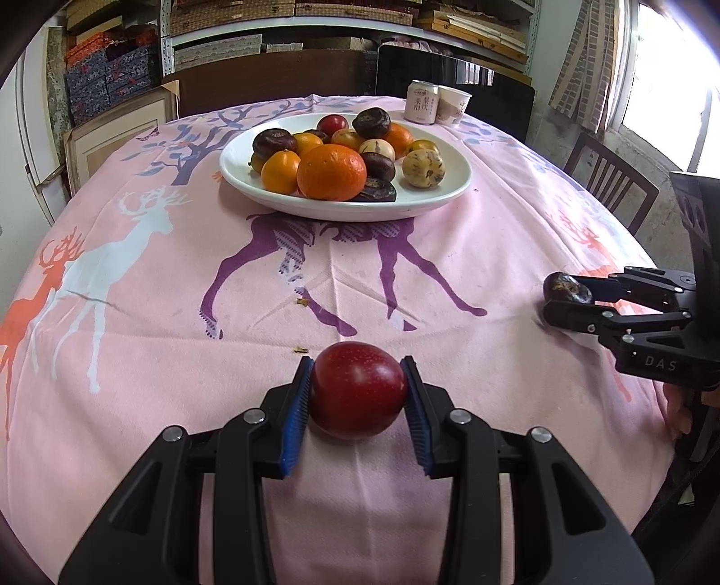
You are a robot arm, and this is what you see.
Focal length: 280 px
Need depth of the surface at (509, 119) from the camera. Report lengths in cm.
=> about 113.8 cm
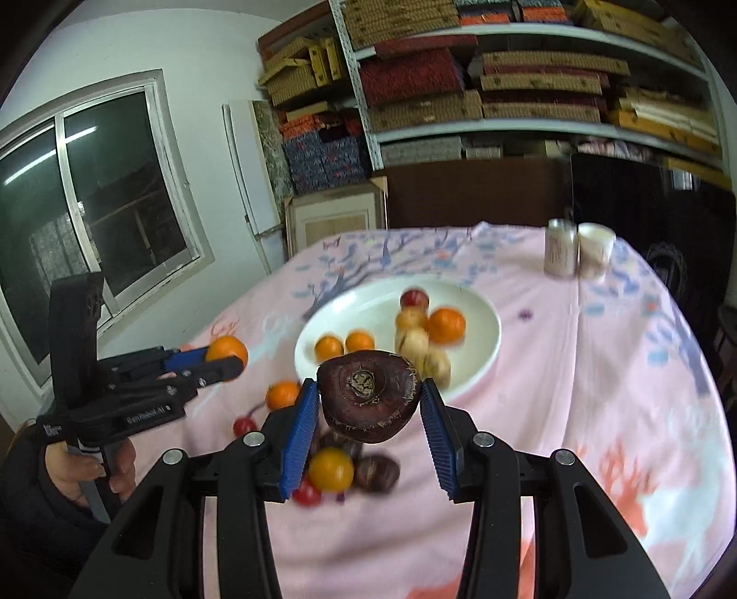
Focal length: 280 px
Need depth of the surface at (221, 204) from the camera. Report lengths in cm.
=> about 128.0 cm
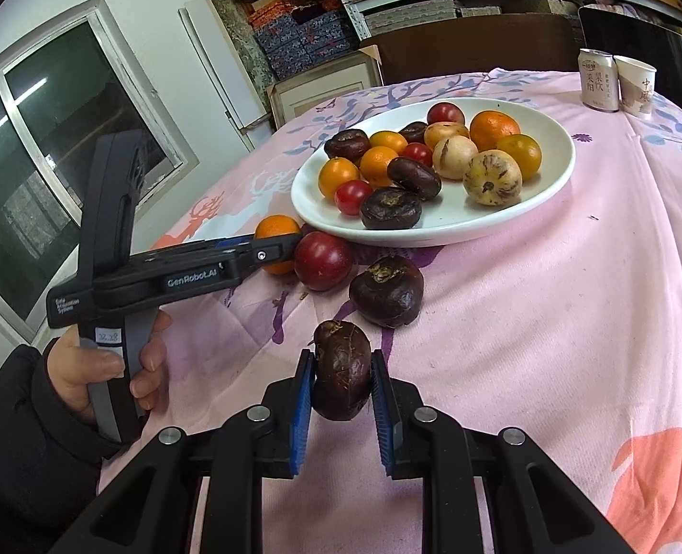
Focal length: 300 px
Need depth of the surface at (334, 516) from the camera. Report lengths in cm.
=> about 9.7 cm
